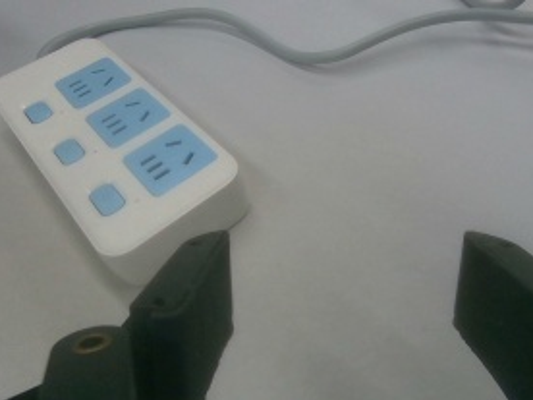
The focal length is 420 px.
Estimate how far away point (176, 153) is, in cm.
19.6
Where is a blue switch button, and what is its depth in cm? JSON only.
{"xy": [109, 201], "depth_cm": 18.3}
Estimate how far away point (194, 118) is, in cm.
25.3
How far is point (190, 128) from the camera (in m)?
0.205
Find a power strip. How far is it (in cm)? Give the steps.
Location: (141, 178)
Edge pixels: (56, 193), (176, 109)
Apparent size = sqrt((176 - 56)^2 + (193 - 109)^2) = 146 px
True size ≈ 6.9 cm
Distance from the camera = focal length * true size / apparent size = 420 * 6.9 / 146 = 19.8 cm
